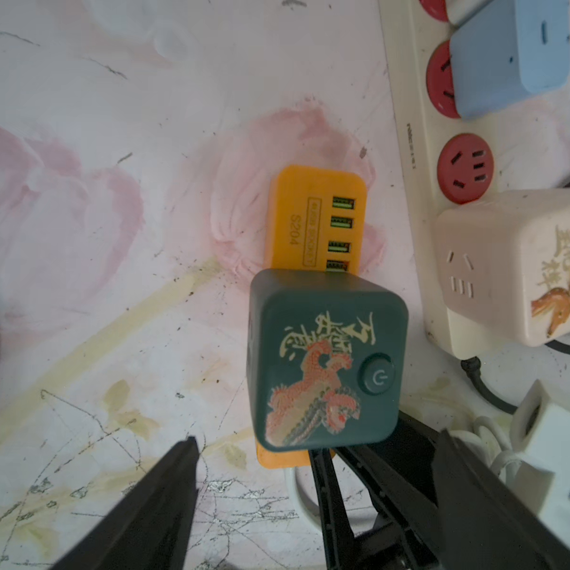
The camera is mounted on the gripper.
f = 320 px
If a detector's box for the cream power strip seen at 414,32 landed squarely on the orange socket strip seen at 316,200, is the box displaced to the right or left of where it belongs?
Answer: left
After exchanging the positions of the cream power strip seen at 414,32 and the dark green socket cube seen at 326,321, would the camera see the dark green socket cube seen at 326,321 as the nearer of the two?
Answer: no
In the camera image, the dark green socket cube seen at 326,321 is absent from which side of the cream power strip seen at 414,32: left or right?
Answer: right
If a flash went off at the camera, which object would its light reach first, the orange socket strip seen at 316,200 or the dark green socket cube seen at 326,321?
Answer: the dark green socket cube
